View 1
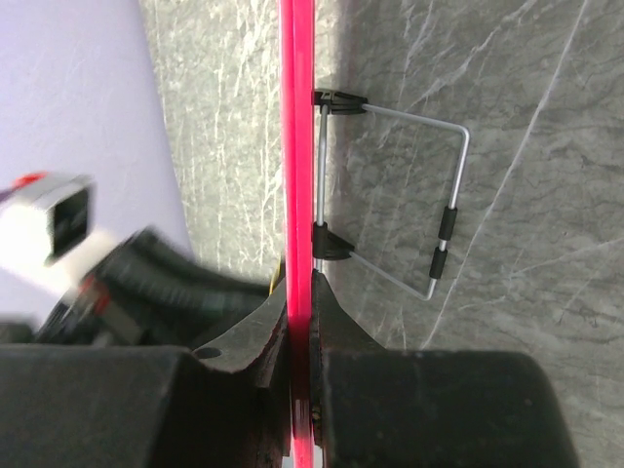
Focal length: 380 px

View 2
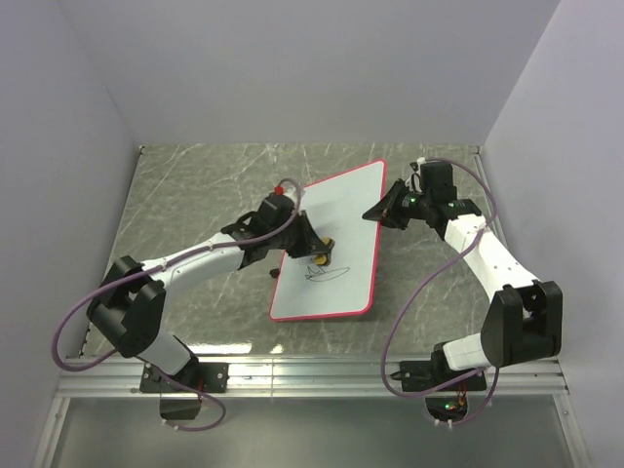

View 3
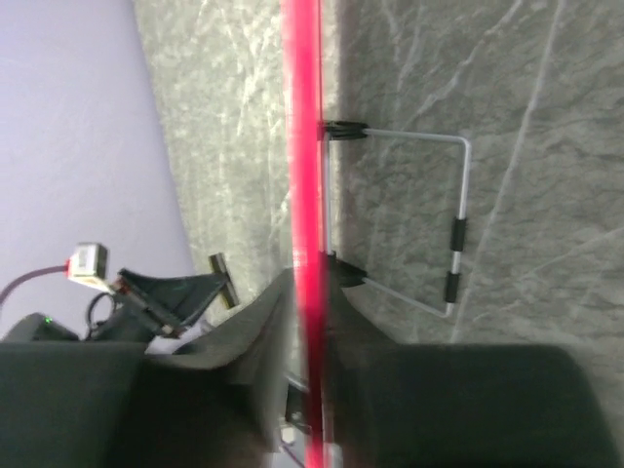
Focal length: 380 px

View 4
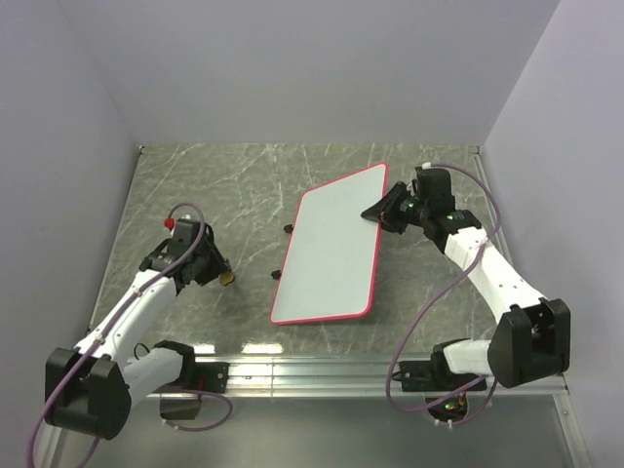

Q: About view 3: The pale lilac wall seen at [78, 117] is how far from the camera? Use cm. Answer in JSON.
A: {"answer_cm": 69.9}
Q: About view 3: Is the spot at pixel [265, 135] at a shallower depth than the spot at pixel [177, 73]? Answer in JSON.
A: {"answer": true}
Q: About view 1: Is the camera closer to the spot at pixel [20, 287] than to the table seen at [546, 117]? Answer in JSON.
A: {"answer": false}
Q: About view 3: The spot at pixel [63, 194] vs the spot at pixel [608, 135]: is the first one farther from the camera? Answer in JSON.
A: {"answer": true}
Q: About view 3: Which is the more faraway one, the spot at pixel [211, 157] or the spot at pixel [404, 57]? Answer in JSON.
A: {"answer": "spot at pixel [211, 157]"}
